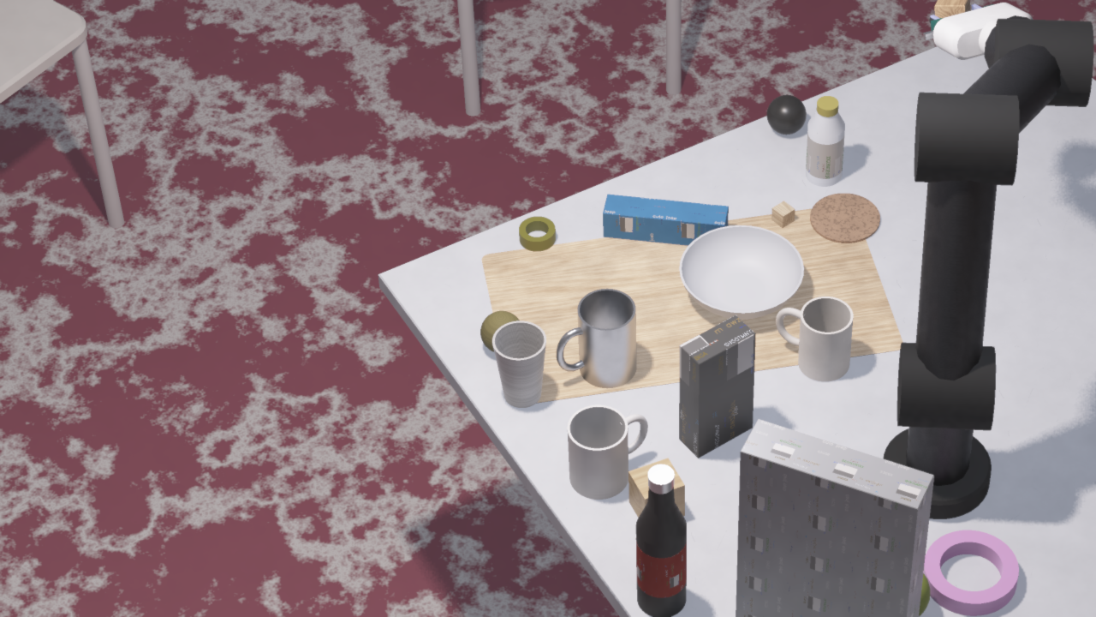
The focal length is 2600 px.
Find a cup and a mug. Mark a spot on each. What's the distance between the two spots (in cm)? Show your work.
Cup: at (521, 362), depth ≈ 329.9 cm
Mug: at (604, 338), depth ≈ 332.9 cm
Offset across the image ≈ 11.0 cm
Depth offset = 332.9 - 329.9 = 3.0 cm
Straight-line distance = √(offset across the image² + depth offset²) = √(11.0² + 3.0²) = 11.4 cm
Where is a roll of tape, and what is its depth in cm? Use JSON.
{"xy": [980, 548], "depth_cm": 317.1}
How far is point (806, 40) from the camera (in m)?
4.980
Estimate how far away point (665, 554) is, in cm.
304.5
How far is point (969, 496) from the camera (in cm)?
320.5
